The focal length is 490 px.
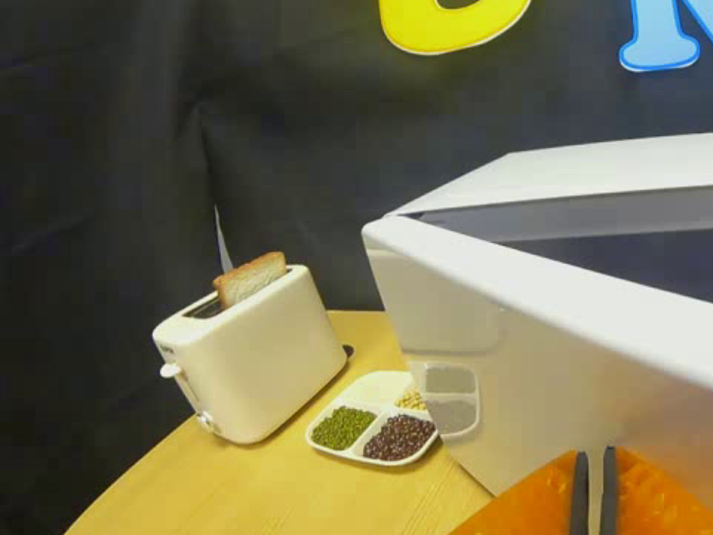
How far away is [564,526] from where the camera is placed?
92 mm

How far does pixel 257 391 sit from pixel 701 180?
1.621 ft

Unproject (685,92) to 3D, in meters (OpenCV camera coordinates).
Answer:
(0.407, -0.279, 0.495)

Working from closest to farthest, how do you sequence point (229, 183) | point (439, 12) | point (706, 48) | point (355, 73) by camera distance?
point (706, 48)
point (439, 12)
point (355, 73)
point (229, 183)

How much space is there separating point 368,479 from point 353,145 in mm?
591

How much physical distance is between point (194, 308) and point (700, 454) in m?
0.551

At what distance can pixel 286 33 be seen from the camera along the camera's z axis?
817 millimetres

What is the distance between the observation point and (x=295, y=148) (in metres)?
0.869

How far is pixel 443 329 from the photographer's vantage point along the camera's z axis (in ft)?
0.760

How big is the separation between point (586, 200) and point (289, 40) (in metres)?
0.775

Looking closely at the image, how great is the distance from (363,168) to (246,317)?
0.392 m

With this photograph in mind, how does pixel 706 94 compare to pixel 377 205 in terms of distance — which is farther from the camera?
pixel 377 205

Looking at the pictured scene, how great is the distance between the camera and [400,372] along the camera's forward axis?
569mm

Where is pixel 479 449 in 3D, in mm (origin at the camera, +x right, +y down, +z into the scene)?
(67, 130, 279)

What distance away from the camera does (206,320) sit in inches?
20.35

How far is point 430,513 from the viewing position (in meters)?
0.346

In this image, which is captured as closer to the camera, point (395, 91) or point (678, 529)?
point (678, 529)

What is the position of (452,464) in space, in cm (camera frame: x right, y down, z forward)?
(6.9, 19.7, 39.4)

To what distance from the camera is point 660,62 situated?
501 millimetres

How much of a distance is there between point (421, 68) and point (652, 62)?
0.351 metres

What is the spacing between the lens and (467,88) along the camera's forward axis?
67.6cm

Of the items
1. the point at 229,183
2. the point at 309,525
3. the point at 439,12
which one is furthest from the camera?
the point at 229,183
